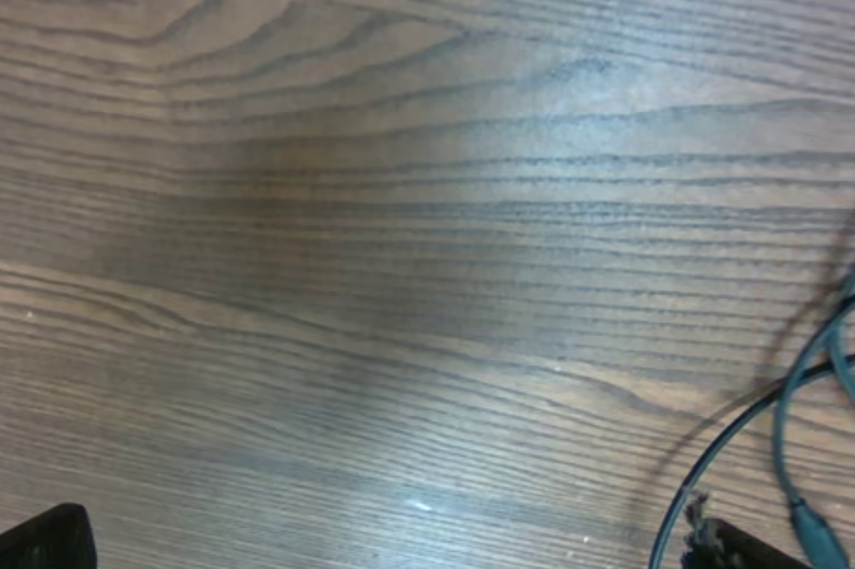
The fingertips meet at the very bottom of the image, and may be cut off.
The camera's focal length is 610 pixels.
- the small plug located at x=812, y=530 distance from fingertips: 27.1 centimetres
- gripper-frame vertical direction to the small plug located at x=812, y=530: down
